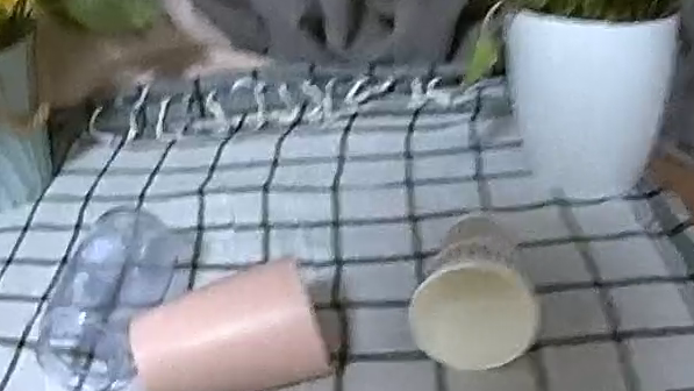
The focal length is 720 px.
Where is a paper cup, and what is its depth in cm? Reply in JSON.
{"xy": [476, 306], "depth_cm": 41.0}
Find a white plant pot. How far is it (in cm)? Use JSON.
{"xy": [592, 86], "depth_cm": 49.6}
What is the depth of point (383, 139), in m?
0.680
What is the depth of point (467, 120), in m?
0.694
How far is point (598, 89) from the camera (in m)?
0.496
